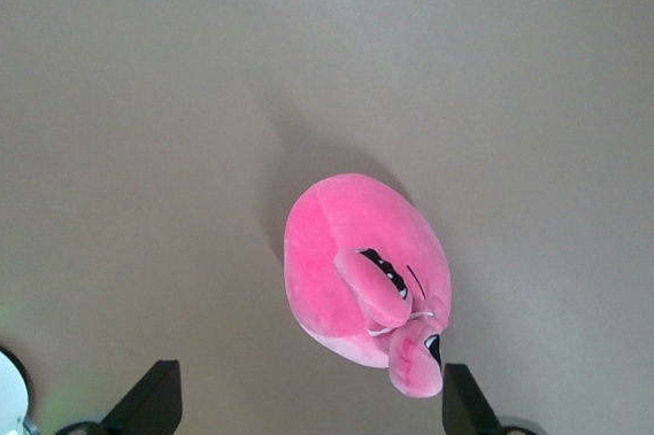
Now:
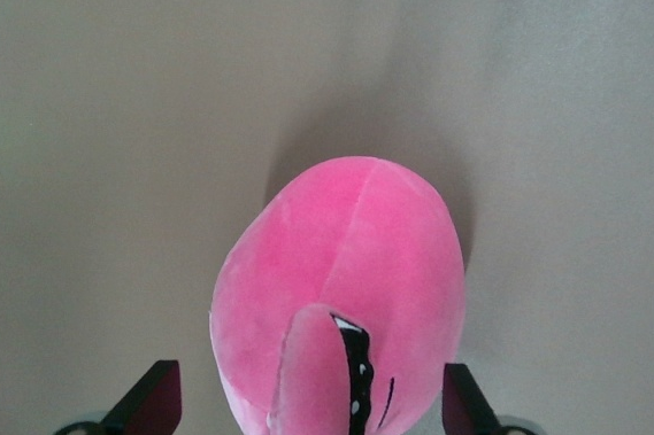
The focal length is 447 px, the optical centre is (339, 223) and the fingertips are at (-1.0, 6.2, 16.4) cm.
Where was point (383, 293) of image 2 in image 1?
[367, 232]
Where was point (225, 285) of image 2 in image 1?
[297, 300]
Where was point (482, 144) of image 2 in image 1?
[359, 133]
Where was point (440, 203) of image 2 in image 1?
[362, 176]
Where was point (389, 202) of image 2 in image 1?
[337, 195]
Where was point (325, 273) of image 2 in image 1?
[335, 246]
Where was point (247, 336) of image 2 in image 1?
[328, 307]
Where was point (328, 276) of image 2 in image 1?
[337, 246]
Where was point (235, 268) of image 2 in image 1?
[295, 288]
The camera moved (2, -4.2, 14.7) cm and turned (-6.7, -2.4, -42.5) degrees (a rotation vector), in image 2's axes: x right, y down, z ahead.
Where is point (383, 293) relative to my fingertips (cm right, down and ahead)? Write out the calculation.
Same point in image 1: (367, 232)
Lens distortion: small
Corrected for the turn = (367, 232) rotated by (6.7, 2.4, 42.5) degrees = (389, 208)
Shift in y = 208 - 293 = -85 px
Pixels from centre = 208 - 223 = -15 px
Depth = (focal length · move down - pixels from centre · move ahead) / shift = (447 · (-4.2) - (-15) · 14.7) / (-85) = (-1877.4 - (-220.5)) / (-85) = -1656.9 / (-85) = 19.5 cm
Right of the camera = (x - centre x) · depth / focal length = (383 - 339) · 19.5 / 447 = 1.9 cm
Down from the camera = (y - centre y) · depth / focal length = (293 - 223) · 19.5 / 447 = 3.1 cm
Offset = (right, down, depth) - fingertips = (1.9, 3.1, 19.5) - (-1.0, 6.2, 16.4) = (2.9, -3.1, 3.1) cm
If I closed now, would that point be between the fingertips? no
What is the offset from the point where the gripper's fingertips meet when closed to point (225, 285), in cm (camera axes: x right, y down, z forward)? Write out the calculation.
Same point in image 1: (297, 300)
Lens distortion: small
Corrected for the turn = (297, 300) rotated by (6.7, 2.4, 42.5) degrees = (292, 210)
Shift in y = 210 - 285 = -75 px
Pixels from centre = 210 - 223 = -13 px
Depth = (focal length · move down - pixels from centre · move ahead) / shift = (447 · (-4.2) - (-13) · 14.7) / (-75) = (-1877.4 - (-191.1)) / (-75) = -1686.3 / (-75) = 22.5 cm
Right of the camera = (x - centre x) · depth / focal length = (225 - 339) · 22.5 / 447 = -5.7 cm
Down from the camera = (y - centre y) · depth / focal length = (285 - 223) · 22.5 / 447 = 3.1 cm
Offset = (right, down, depth) - fingertips = (-5.7, 3.1, 22.5) - (-1.0, 6.2, 16.4) = (-4.7, -3.1, 6.1) cm
If I closed now, would that point be between the fingertips? no
